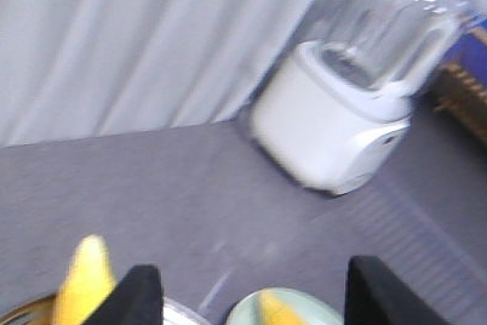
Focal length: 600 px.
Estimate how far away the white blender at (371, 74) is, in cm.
93.8
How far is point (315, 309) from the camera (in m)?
0.739
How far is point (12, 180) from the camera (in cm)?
69.4
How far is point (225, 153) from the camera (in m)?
0.961
